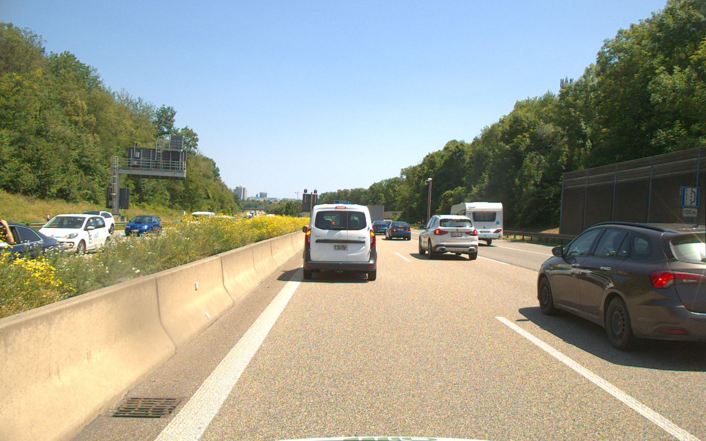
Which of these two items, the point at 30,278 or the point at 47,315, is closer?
the point at 47,315

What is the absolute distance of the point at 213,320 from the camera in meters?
8.30

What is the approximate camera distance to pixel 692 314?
19.4 feet

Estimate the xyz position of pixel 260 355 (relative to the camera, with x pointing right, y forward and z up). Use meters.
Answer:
(-1.09, 6.54, -1.46)

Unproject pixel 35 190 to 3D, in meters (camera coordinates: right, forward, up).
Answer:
(-33.89, 62.20, 2.66)

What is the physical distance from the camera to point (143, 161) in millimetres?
70904

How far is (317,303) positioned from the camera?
10565 mm

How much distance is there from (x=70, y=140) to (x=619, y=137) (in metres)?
61.9

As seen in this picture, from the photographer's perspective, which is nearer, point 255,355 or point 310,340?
point 255,355

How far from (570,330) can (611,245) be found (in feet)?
4.26

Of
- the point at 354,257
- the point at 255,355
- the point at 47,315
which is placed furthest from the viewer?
the point at 354,257

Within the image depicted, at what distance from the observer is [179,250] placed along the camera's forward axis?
9745 millimetres

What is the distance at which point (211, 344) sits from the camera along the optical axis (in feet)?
23.2

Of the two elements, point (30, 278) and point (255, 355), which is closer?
point (30, 278)

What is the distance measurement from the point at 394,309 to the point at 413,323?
1.49 m

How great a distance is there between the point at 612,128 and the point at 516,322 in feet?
121

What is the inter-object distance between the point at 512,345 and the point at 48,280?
5122 millimetres

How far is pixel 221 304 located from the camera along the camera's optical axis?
904 cm

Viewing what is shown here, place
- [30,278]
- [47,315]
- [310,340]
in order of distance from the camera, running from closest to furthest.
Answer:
[47,315], [30,278], [310,340]

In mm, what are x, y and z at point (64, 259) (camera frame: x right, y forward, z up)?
(-3399, 6865, -469)

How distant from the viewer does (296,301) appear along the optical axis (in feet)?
35.0

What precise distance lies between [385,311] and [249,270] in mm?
3955

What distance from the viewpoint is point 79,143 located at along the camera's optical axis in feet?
259
